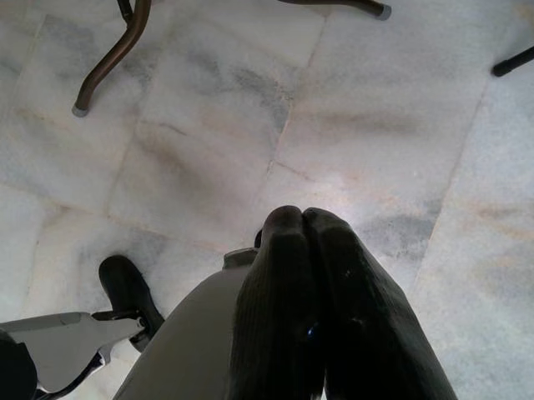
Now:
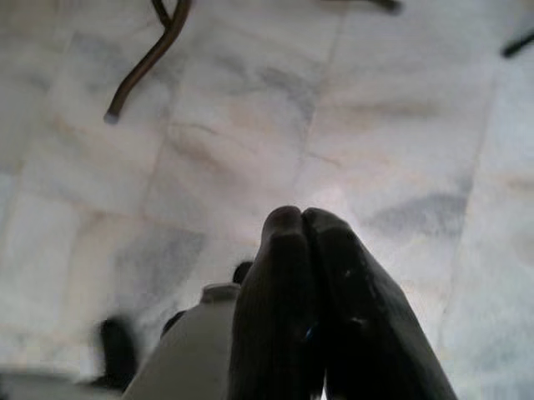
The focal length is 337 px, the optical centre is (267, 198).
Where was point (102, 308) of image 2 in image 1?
[63, 301]
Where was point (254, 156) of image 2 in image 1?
[222, 161]
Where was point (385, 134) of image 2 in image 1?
[357, 149]
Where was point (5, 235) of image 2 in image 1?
out of view
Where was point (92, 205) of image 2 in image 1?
[57, 199]
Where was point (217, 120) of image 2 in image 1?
[186, 121]
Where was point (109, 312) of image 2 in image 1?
[70, 306]
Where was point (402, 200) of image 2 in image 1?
[368, 218]
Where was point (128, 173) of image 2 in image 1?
[94, 169]
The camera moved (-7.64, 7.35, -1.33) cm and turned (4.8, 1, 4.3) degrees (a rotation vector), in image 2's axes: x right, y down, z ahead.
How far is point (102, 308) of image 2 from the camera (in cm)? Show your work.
Same point in image 1: (63, 301)
Lens distortion: small
Without the rotation = (63, 301) rotated by (-4.8, -1, -4.3) degrees = (58, 350)
Disparity in x = 58 - 102 = -44 px
Pixels from centre = 58 - 267 = -209 px
Depth = (focal length · move right - pixels from centre · move ahead) / disparity = (337 · (-7.64) - (-209) · (-1.33)) / (-44) = (-2574.68 - 277.97) / (-44) = -2852.65 / (-44) = 64.8 cm
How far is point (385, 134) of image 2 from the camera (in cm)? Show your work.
Same point in image 1: (357, 149)
Lens distortion: small
Without the rotation = (357, 149) rotated by (-4.8, -1, -4.3) degrees = (347, 171)
Disparity in x = 347 - 385 = -38 px
Pixels from centre = 347 - 267 = 80 px
Depth = (focal length · move right - pixels from centre · move ahead) / disparity = (337 · (-7.64) - 80 · (-1.33)) / (-38) = (-2574.68 - (-106.4)) / (-38) = -2468.28 / (-38) = 65.0 cm
